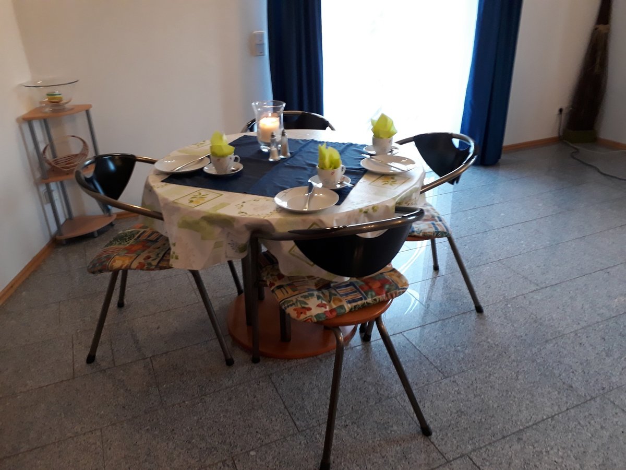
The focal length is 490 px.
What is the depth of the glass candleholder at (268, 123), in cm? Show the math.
Edges: (264, 101), (268, 152)
Physical size ≈ 21.7 cm
Size in the image = √((268 − 264)² + (152 − 101)²) = 51 px
Depth = focal length × physical size / size in the image = 490 × 21.7 / 51 = 208.5 cm
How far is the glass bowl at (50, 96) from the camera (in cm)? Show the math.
Edges: (21, 85), (78, 82)
Physical size ≈ 31.6 cm
Size in the image = √((78 − 21)² + (85 − 82)²) = 57 px
Depth = focal length × physical size / size in the image = 490 × 31.6 / 57 = 271.6 cm
